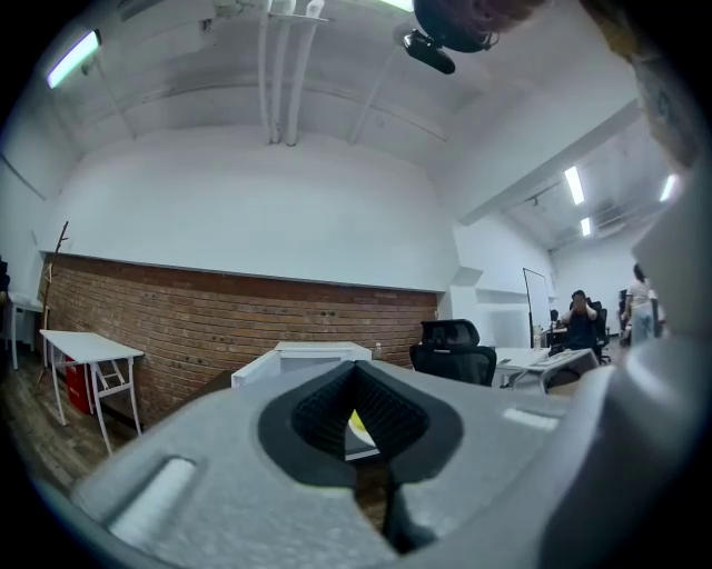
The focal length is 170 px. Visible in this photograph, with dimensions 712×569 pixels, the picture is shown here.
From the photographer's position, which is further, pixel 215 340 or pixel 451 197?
pixel 451 197

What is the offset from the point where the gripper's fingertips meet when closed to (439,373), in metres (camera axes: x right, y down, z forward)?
(0.453, 0.452, 0.691)

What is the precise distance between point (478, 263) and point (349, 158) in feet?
5.705

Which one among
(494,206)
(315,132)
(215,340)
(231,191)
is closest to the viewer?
(215,340)

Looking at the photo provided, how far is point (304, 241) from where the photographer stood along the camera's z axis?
1183mm

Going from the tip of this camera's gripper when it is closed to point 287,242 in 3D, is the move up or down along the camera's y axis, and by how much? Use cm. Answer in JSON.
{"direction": "up", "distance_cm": 33.8}

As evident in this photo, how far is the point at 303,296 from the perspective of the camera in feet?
4.011

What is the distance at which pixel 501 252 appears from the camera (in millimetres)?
2135

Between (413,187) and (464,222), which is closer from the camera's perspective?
(464,222)

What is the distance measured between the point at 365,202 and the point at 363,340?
1206 mm

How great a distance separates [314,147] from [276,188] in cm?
70.6

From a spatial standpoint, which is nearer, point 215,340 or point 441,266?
point 215,340

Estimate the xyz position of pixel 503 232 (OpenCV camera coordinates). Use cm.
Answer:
(261.8, -88.3, 236.2)

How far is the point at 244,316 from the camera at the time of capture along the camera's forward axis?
3.439 feet

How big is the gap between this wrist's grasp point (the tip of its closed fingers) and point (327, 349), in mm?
701

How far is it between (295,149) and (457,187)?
1.737 meters

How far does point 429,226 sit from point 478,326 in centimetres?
119.0

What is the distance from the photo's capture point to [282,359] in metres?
0.678

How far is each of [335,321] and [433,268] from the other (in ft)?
3.418

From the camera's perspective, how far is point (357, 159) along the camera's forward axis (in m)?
1.577

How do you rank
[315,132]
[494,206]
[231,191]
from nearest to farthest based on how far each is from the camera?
[231,191], [494,206], [315,132]

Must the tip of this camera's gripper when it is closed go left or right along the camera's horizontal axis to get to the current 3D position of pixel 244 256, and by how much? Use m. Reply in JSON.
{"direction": "left", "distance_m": 0.771}

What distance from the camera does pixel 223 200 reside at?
1038mm

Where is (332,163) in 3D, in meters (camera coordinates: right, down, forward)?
(-0.236, -1.171, 1.449)

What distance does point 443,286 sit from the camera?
1.531 m

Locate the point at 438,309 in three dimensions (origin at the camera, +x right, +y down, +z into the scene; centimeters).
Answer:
(84.7, 27.9, 160.6)

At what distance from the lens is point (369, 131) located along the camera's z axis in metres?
1.520
